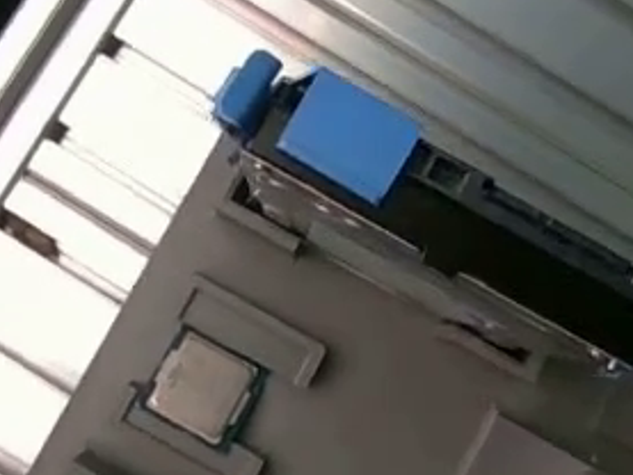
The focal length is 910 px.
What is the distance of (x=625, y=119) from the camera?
0.357 metres

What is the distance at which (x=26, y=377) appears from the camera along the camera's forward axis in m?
0.347

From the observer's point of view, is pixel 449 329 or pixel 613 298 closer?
pixel 613 298

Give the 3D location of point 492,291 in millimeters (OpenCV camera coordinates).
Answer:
(39, 12, 198)

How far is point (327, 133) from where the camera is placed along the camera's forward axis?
0.193 metres

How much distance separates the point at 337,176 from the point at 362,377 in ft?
0.536

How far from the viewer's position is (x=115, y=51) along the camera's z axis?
35.7cm

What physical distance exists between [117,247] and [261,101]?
171mm

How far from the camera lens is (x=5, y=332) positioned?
34.8 centimetres

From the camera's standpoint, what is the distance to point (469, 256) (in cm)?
19.8

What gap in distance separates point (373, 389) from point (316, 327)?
0.032 meters

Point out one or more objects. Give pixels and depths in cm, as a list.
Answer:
- disk (467, 218): 19.9 cm
- grey holder (382, 437): 34.1 cm

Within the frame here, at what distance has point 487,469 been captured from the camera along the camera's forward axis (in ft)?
1.036

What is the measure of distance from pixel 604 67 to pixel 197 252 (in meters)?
0.175

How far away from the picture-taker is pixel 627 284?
0.199m

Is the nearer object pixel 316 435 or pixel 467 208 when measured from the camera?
pixel 467 208

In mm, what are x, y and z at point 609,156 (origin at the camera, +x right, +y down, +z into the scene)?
(115, -32, 356)

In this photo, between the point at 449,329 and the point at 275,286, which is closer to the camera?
the point at 449,329
